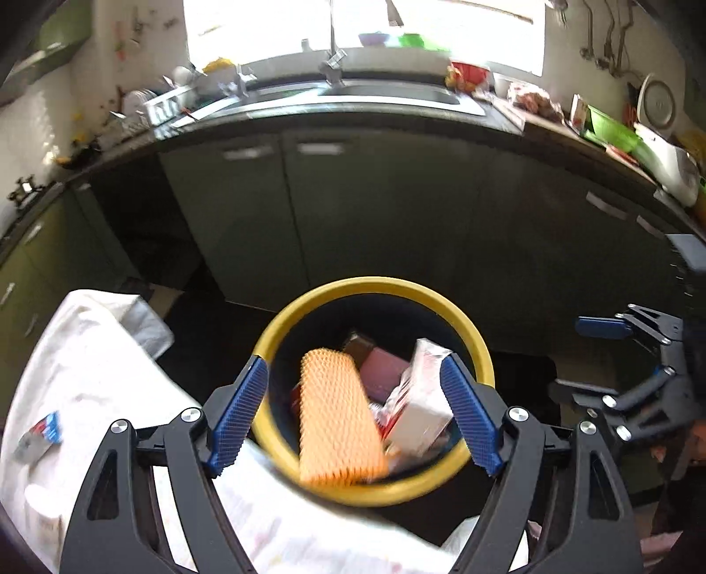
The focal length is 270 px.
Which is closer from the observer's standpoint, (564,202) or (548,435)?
(548,435)

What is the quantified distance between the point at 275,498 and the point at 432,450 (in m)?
0.140

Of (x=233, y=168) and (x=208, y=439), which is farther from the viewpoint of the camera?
(x=233, y=168)

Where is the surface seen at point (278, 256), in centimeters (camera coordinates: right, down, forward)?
(-20.6, -9.9, 75.8)

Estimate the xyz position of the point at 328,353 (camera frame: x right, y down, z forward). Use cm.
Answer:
(-2.2, 6.3, 27.3)

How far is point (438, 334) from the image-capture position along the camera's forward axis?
0.962ft

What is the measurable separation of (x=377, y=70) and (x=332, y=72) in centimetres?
20.7

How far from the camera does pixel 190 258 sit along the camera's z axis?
0.883m

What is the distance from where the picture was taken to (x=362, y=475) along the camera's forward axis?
168 mm

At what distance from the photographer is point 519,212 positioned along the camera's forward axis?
1.512ft

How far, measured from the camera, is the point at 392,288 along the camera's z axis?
12.01 inches

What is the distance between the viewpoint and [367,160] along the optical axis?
0.477m

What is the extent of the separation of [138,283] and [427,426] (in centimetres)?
168.2

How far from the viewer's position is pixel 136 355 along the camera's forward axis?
0.213 metres

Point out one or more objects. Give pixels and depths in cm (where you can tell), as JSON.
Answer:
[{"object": "orange foam net", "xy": [338, 424]}, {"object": "sink counter", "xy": [353, 95]}, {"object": "yellow-rimmed trash bin", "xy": [375, 285], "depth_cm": 30.7}, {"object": "white flowered cloth", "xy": [88, 375]}]

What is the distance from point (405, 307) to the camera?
12.16 inches

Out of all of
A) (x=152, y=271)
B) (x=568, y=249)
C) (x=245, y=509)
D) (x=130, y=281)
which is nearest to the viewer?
(x=245, y=509)

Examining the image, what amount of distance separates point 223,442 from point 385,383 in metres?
0.251
